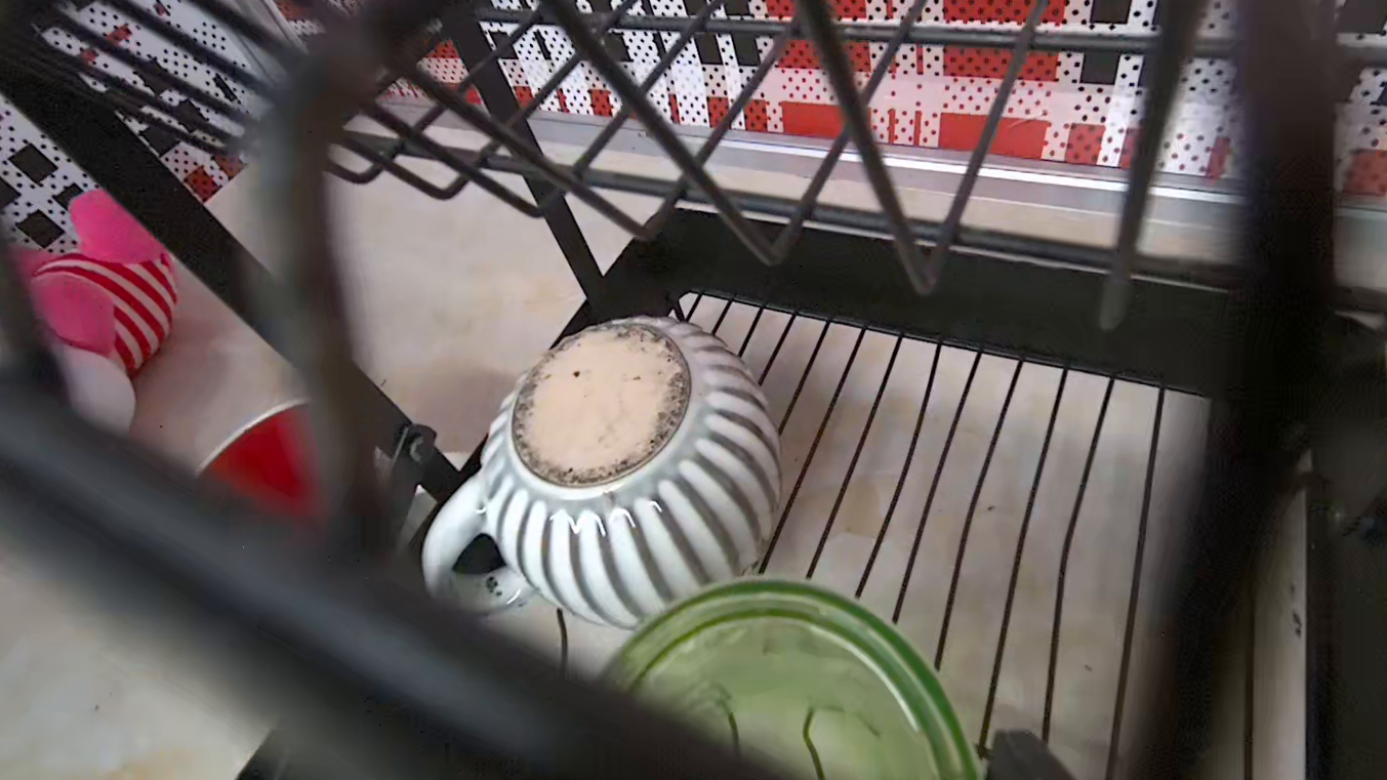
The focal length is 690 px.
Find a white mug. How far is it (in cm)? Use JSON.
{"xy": [619, 496], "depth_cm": 20.6}
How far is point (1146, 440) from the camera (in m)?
0.273
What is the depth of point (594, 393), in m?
0.223
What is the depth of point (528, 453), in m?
0.217
